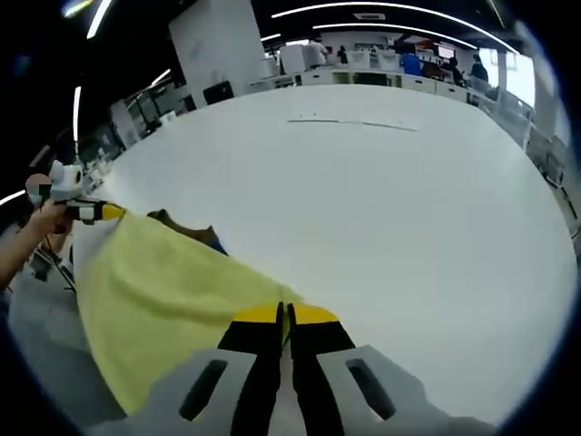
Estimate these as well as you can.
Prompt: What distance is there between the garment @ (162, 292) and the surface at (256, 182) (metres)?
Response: 0.178 metres

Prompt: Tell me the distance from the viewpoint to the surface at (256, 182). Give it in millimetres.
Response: The surface at (256, 182) sits about 253 millimetres away.

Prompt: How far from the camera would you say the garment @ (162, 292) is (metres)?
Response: That's 0.150 metres.

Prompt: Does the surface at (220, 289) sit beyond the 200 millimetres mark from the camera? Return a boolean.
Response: false

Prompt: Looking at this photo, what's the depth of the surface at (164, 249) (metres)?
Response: Depth: 0.191 metres.

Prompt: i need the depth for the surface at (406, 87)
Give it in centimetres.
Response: Maybe 136.9 centimetres.

